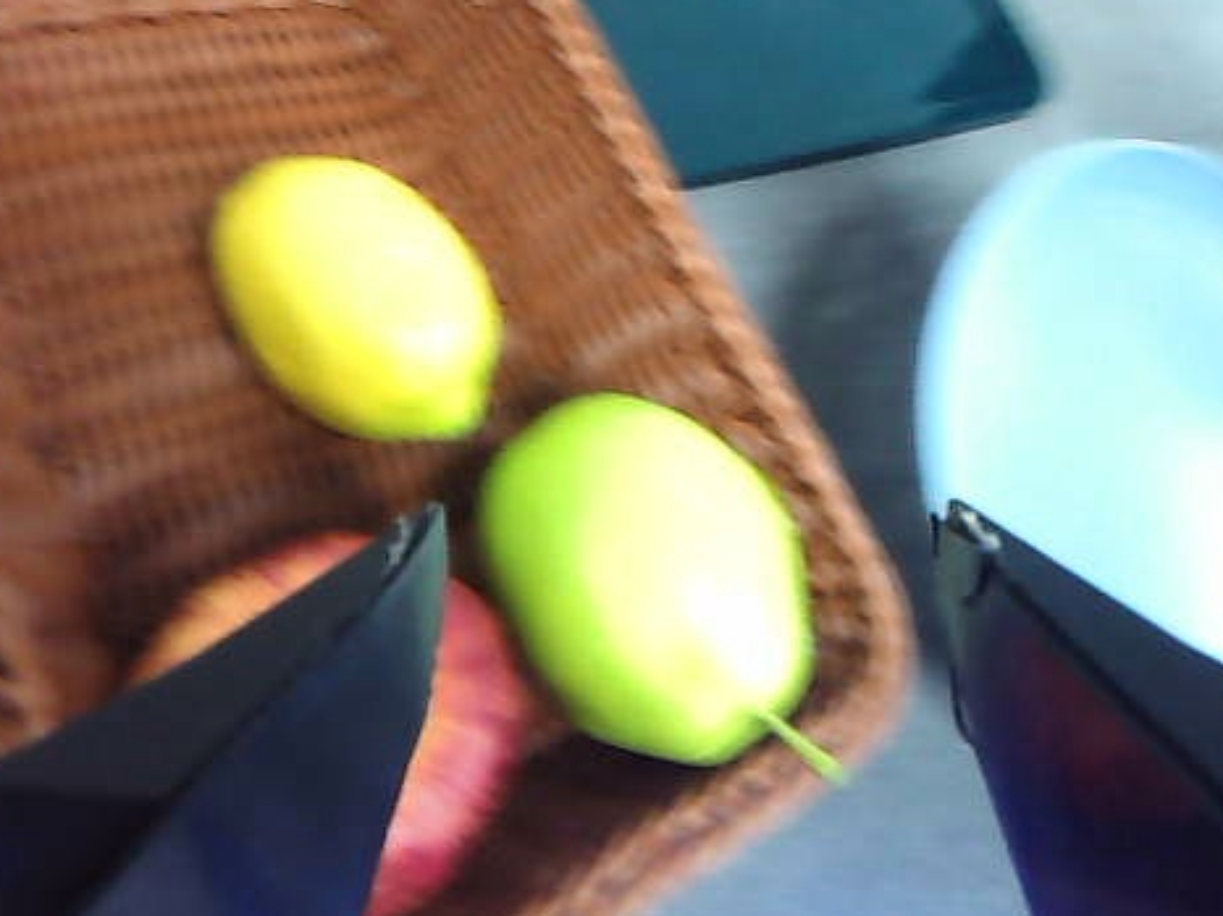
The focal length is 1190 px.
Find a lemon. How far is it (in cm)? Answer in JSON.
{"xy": [355, 295], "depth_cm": 27.7}
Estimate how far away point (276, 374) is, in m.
0.29
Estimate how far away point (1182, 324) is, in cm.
43.5
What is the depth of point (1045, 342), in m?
0.42
